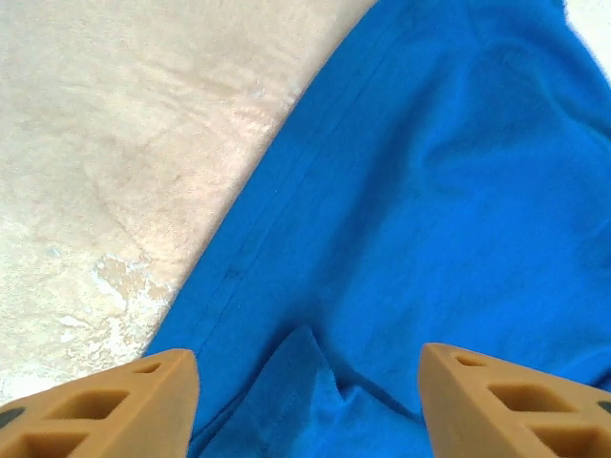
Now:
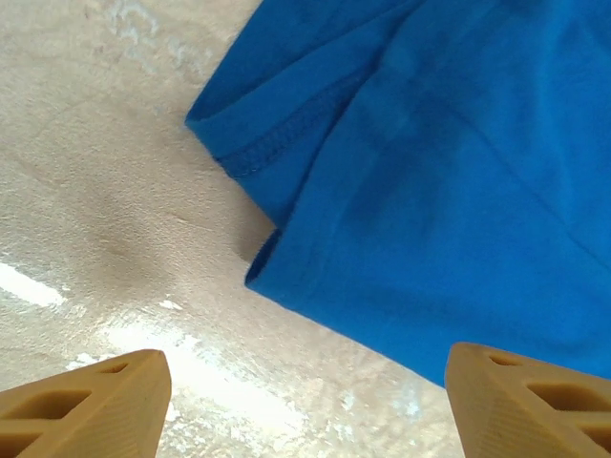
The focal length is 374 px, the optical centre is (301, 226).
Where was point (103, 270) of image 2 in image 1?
out of view
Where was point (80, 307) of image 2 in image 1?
out of view
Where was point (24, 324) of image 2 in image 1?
out of view
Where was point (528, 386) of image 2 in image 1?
on the gripper
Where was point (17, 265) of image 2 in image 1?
out of view
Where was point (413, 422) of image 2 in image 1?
out of view
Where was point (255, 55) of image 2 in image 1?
out of view
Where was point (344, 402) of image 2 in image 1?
out of view
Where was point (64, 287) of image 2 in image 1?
out of view
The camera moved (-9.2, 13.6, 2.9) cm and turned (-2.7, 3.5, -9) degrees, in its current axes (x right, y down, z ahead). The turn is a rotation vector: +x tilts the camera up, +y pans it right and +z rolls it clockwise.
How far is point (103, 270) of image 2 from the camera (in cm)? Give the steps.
Match in image 1: out of view, so can't triangulate
Estimated depth ≈ 10.8 cm
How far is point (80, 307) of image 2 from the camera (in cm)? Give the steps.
Match in image 1: out of view, so can't triangulate
Estimated depth ≈ 10.8 cm
